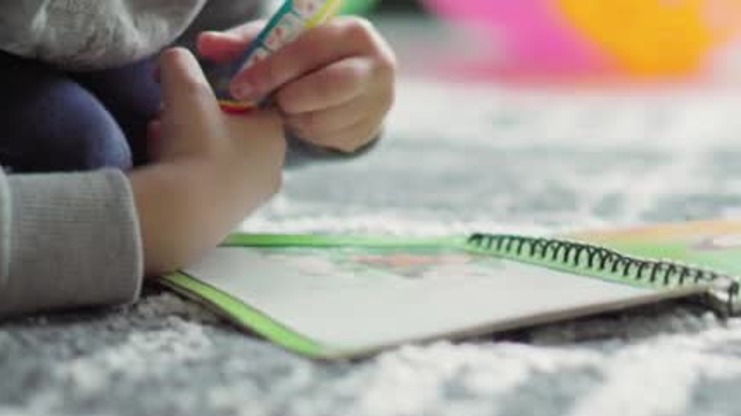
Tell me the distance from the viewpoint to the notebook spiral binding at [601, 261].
31.0 inches.
